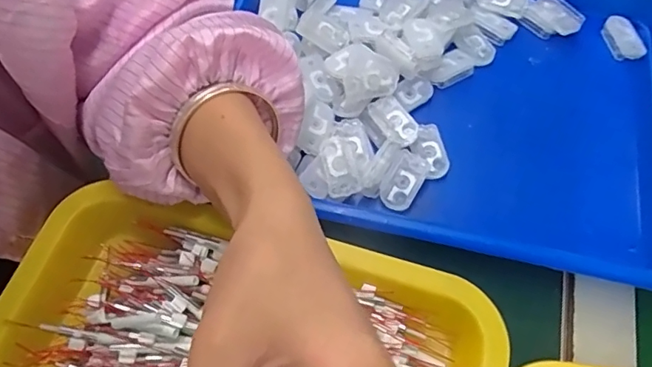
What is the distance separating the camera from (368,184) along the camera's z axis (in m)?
0.324

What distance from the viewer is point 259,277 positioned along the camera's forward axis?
174 mm

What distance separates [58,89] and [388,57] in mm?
202

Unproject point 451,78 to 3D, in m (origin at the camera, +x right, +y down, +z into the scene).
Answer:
(0.089, -0.074, 0.368)

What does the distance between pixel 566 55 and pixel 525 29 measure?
0.120 ft

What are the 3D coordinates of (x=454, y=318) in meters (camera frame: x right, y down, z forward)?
(0.069, 0.073, 0.278)

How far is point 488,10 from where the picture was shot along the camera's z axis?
0.396 meters

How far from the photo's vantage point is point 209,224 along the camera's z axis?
297 millimetres

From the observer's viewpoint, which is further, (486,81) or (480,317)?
(486,81)

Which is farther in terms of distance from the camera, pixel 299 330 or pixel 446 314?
pixel 446 314

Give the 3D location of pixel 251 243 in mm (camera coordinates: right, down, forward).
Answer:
(-26, 21, 184)

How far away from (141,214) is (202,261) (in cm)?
4.9

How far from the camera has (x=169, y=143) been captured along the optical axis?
0.262 m

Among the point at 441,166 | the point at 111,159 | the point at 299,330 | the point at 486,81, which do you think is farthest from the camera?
the point at 486,81

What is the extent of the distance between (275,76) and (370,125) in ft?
0.299

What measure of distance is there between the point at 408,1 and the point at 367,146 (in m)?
0.120

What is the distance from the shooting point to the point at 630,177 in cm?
38.9

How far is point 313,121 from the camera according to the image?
0.339m

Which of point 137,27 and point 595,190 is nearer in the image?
point 137,27

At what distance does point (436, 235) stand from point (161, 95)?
0.547 feet

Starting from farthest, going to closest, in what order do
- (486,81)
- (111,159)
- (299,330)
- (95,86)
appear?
(486,81), (95,86), (111,159), (299,330)

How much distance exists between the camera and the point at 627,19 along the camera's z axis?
15.80 inches

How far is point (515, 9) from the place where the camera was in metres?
0.394
